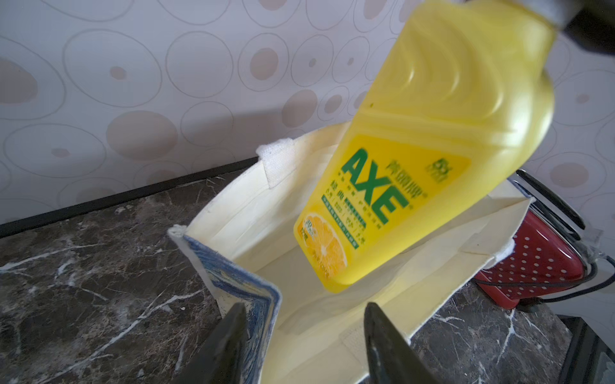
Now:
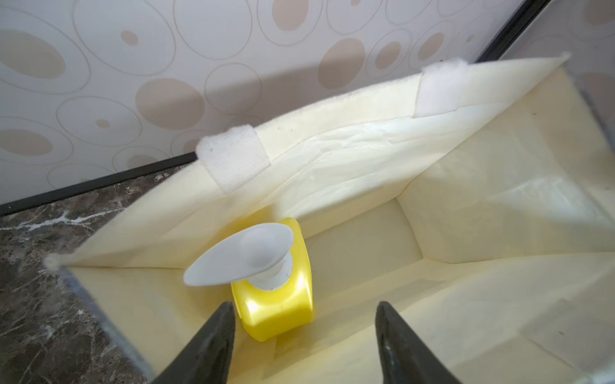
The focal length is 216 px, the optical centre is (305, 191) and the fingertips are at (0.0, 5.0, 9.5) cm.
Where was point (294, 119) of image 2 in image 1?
[313, 136]
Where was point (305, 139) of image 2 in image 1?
[315, 151]
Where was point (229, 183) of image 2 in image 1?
[273, 180]
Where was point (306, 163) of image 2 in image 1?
[309, 172]
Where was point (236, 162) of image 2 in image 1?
[281, 164]
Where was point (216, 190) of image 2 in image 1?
[266, 184]
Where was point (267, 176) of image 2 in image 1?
[290, 178]
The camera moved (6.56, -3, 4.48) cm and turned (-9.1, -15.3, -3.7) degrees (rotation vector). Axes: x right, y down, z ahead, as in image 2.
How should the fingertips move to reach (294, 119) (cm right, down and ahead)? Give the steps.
Match in image 1: (313, 136)
Lens distortion: small
Without the rotation = (313, 136) rotated by (9.1, 15.3, 3.7) degrees = (380, 96)
Disparity in x = 380 - 294 = 86 px
Pixels from centre = 380 - 305 = 75 px
Depth = (focal length * move right - pixels from centre * move ahead) / disparity = (216 * 6.56 - 75 * 4.48) / 86 = (1416.96 - 336) / 86 = 1080.96 / 86 = 12.6 cm
Right of the camera: about -0.6 cm
Down from the camera: about -3.9 cm
Offset = (right, down, depth) - fingertips = (-0.6, -3.9, 12.6) - (0.0, 5.0, 9.5) = (-0.6, -8.9, 3.1) cm
If I closed now, would that point be between the fingertips? no
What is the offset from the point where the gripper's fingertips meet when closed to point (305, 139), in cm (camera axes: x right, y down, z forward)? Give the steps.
Match in image 1: (315, 151)
Lens distortion: small
Without the rotation = (315, 151) rotated by (9.1, 15.3, 3.7) degrees = (381, 114)
Disparity in x = 381 - 305 = 76 px
Pixels from centre = 381 - 305 = 76 px
Depth = (focal length * move right - pixels from centre * move ahead) / disparity = (216 * 6.56 - 76 * 4.48) / 76 = (1416.96 - 340.48) / 76 = 1076.48 / 76 = 14.2 cm
Right of the camera: about 0.0 cm
Down from the camera: about -3.2 cm
Offset = (right, down, depth) - fingertips = (0.0, -3.2, 14.2) - (0.0, 5.0, 9.5) = (0.0, -8.2, 4.7) cm
If I closed now, would that point be between the fingertips? no
